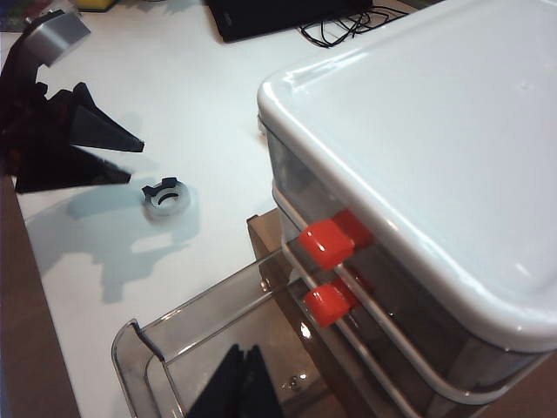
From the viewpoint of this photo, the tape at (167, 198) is 18.0 inches away.
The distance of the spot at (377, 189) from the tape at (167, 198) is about 14.7 inches.
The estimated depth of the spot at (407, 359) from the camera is 5.6 inches.
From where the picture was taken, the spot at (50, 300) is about 15.2 inches away.
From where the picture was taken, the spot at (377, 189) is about 4.7 inches away.
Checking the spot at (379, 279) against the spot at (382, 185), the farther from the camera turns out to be the spot at (379, 279).
